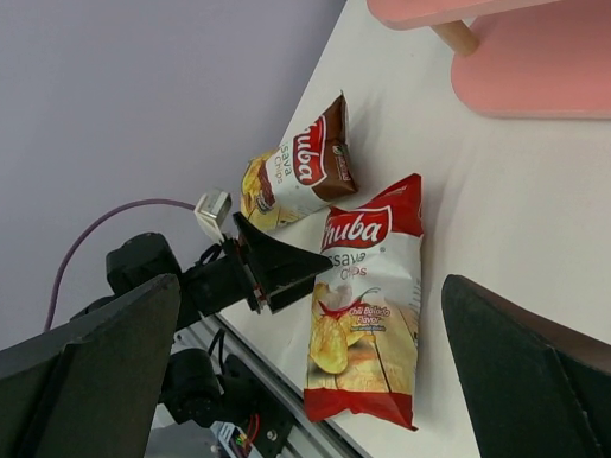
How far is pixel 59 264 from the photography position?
80.2 centimetres

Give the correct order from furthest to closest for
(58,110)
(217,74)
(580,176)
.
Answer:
(217,74) → (58,110) → (580,176)

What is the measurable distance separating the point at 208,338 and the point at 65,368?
0.809 m

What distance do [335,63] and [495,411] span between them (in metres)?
0.840

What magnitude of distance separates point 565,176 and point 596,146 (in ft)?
0.127

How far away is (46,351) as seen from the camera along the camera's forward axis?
3.36 inches

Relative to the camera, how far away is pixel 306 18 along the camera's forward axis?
938mm

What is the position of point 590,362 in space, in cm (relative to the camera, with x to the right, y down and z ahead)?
(4.7, 2.2, 7.5)

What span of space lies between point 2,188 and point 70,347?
0.781 m

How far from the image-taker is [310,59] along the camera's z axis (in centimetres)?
96.6

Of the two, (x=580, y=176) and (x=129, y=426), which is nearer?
(x=129, y=426)

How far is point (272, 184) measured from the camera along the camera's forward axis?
71.2 cm

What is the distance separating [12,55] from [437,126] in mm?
635

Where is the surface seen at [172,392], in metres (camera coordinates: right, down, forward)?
(-0.167, 0.205, 0.589)

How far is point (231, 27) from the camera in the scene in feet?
2.826

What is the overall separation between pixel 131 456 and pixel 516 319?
95mm

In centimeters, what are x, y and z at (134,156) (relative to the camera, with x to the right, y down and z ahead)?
(-30.3, -13.0, 82.5)

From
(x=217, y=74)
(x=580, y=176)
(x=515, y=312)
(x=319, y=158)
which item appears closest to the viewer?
(x=515, y=312)

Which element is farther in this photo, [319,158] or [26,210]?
[26,210]

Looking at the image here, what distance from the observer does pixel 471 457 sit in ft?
1.409

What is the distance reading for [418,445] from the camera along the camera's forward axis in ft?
1.555

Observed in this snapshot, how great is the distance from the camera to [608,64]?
434mm
